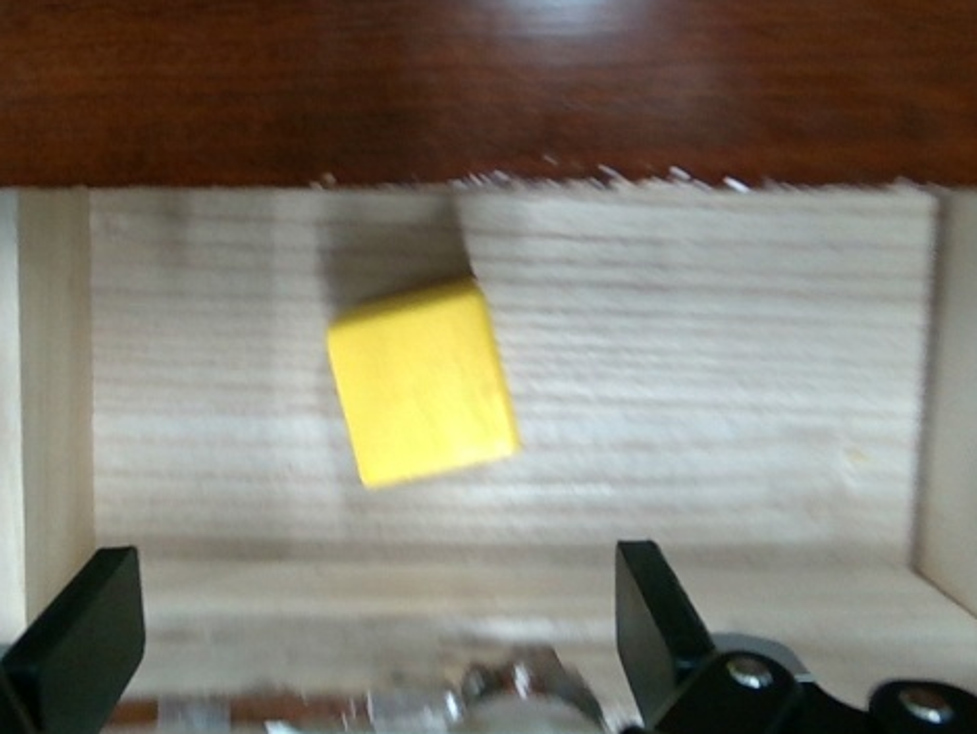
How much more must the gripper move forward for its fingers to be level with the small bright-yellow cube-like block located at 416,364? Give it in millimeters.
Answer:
75mm
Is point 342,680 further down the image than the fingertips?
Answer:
yes
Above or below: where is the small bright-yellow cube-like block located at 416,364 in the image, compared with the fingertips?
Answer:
above
